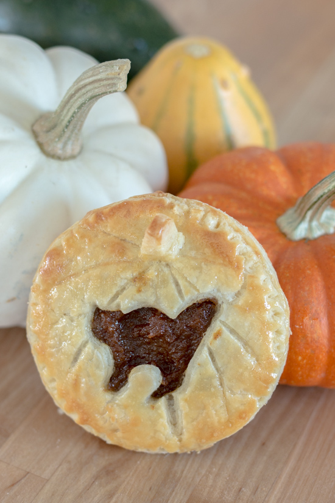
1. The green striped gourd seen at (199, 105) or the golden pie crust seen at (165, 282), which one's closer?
golden pie crust
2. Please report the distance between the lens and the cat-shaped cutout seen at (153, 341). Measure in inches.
11.3
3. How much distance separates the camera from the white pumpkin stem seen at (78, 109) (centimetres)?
30.8
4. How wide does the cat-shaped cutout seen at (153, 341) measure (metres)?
0.038
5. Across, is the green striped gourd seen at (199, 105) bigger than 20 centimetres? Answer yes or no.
No
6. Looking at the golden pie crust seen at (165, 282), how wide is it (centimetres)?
9.3
